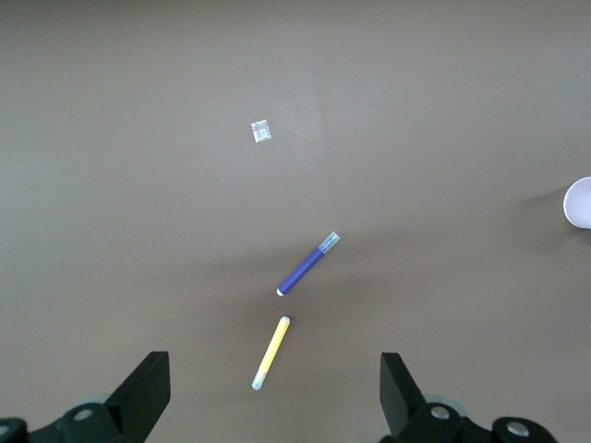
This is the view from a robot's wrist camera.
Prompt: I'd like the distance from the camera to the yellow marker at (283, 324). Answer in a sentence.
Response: The camera is 0.574 m from the yellow marker at (283, 324).

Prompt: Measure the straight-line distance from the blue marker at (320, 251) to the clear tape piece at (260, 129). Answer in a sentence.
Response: The distance is about 0.208 m.

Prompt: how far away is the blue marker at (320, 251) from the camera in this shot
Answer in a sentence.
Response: The blue marker at (320, 251) sits about 0.560 m away.

